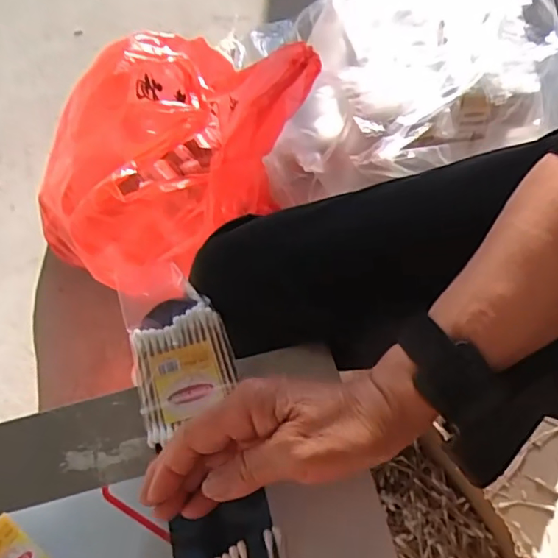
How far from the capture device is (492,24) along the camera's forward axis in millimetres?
741

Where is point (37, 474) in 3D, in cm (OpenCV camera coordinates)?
(-15.0, 12.1, 33.7)

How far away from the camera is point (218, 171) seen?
613mm

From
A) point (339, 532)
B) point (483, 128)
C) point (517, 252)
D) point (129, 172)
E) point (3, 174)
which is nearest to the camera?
point (517, 252)

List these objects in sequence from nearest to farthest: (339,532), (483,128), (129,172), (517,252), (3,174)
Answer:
(517,252), (339,532), (129,172), (483,128), (3,174)

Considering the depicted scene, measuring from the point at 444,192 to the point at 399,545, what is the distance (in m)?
0.47

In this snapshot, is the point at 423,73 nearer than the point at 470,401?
No

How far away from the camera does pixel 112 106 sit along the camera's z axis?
28.80 inches

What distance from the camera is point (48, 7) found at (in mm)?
1195

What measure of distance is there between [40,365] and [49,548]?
1.937 ft

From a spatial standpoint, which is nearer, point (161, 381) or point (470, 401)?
point (470, 401)

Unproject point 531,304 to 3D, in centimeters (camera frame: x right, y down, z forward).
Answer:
(12.5, 1.3, 26.9)

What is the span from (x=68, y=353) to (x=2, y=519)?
21.75 inches

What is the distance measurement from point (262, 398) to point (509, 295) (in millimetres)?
134

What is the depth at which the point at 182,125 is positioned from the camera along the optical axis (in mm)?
695

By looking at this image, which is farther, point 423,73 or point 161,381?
point 423,73

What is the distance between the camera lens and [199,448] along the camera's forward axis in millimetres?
286

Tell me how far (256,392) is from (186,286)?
0.11 m

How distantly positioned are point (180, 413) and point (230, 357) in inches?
1.88

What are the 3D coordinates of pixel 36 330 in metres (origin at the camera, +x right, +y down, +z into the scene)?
(-0.397, 0.085, 0.888)

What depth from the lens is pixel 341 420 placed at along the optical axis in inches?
10.75

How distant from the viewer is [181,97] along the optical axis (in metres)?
0.79

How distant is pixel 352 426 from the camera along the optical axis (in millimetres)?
272
